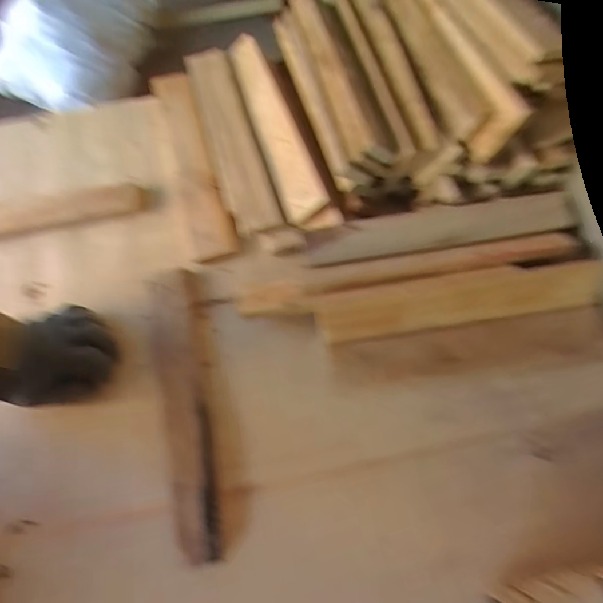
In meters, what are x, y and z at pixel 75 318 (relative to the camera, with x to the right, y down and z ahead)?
(-0.268, 0.020, 0.480)

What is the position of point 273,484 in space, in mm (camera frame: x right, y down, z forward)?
(-31, 206, 454)

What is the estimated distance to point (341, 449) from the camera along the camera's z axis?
0.469m

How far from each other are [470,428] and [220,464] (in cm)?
29.0

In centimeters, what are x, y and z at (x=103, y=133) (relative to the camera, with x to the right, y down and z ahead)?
(-32.0, -27.2, 65.2)

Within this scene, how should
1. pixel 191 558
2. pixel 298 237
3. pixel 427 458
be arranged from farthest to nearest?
pixel 298 237 > pixel 427 458 > pixel 191 558

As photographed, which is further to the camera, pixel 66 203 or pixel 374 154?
pixel 66 203

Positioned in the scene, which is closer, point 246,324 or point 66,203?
point 246,324

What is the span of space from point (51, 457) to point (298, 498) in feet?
0.935

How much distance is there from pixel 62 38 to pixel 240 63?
0.852 metres

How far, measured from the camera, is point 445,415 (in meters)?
0.474

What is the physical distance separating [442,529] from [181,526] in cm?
28.0

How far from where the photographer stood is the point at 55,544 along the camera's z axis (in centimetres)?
42.9

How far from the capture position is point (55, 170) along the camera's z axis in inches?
26.66

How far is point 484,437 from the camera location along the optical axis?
0.466m

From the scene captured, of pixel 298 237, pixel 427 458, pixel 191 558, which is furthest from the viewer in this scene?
pixel 298 237

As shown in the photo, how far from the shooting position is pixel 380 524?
1.446ft

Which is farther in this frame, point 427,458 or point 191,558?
point 427,458

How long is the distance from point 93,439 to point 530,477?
498 millimetres

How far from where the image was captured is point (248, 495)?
1.465 feet

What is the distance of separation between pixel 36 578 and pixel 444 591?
16.53 inches

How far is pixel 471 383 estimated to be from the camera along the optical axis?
1.592 ft

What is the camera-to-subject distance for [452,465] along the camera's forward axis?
17.98 inches
